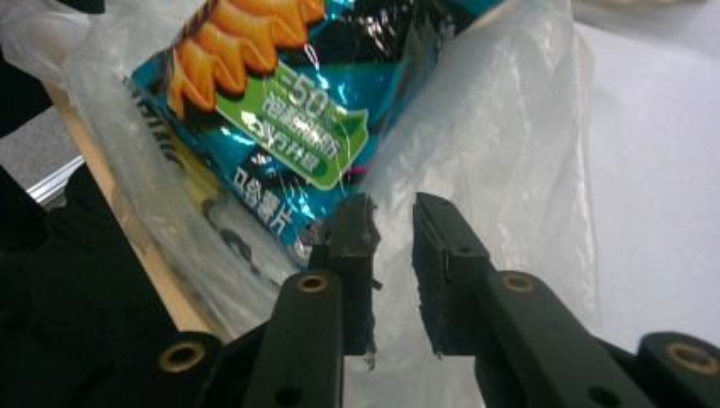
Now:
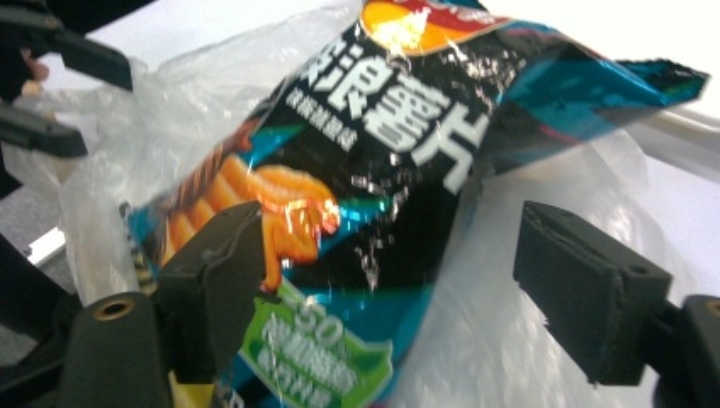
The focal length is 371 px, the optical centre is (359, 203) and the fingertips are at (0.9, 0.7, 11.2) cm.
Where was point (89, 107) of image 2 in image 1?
out of view
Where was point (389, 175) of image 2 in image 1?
out of view
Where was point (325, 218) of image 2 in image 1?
[312, 10]
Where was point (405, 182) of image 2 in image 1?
out of view
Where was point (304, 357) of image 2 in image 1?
[297, 126]
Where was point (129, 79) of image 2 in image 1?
out of view
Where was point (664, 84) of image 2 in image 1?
out of view
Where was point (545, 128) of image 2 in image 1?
out of view
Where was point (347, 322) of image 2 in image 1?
[331, 93]
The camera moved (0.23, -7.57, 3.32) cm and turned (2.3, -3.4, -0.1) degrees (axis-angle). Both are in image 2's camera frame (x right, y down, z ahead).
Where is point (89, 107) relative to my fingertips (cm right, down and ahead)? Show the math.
In image 1: out of view, so can't triangulate
Depth by eye: about 24.9 cm
Right of the camera: about -18.4 cm
Down from the camera: about -6.5 cm
From the fingertips = (right, down, depth) - fingertips = (-18.4, -6.5, 24.9) - (0.9, 0.7, 11.2) = (-19.3, -7.2, 13.7) cm
Between the fingers? no
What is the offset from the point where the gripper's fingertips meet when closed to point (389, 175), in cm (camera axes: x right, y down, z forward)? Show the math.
In image 1: out of view, so can't triangulate
Depth by eye: about 11.8 cm
Right of the camera = (x - centre x) * depth / focal length = (389 - 359) * 11.8 / 371 = 1.0 cm
Down from the camera = (y - centre y) * depth / focal length = (175 - 203) * 11.8 / 371 = -0.9 cm
From the fingertips = (right, down, depth) - fingertips = (1.0, -0.9, 11.8) - (0.9, 0.7, 11.2) = (0.1, -1.6, 0.6) cm
Between the fingers? maybe
